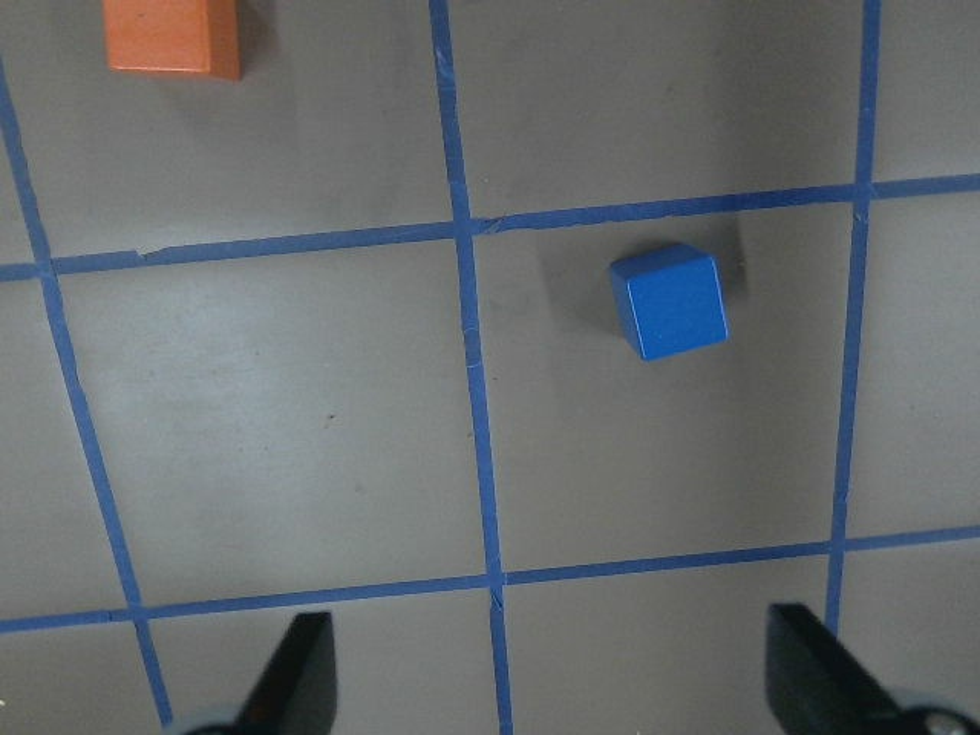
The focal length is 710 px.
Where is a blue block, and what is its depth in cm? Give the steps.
Location: (668, 290)
Edges: (618, 313), (719, 288)
Apparent size = sqrt((719 - 618)^2 + (313 - 288)^2) = 104 px
Real size ≈ 5.8 cm
Depth = focal length * real size / apparent size = 710 * 5.8 / 104 = 39.6 cm
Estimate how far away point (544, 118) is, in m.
0.400
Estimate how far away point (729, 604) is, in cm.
49.9
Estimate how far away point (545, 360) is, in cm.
44.2
